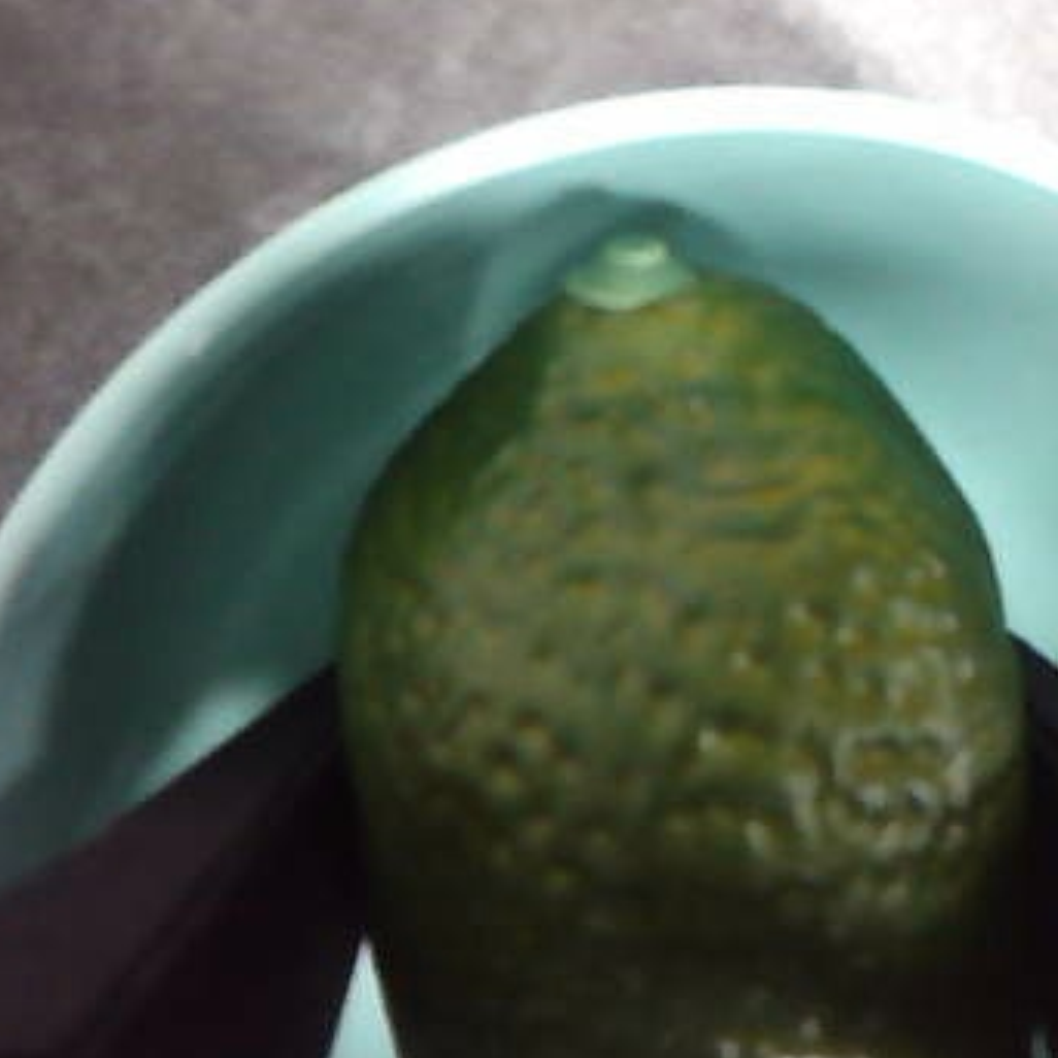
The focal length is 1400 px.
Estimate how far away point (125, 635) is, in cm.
11.0
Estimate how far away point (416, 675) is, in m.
0.097
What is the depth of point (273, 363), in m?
0.107
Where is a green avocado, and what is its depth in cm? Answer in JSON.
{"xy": [682, 685], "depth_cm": 9.0}
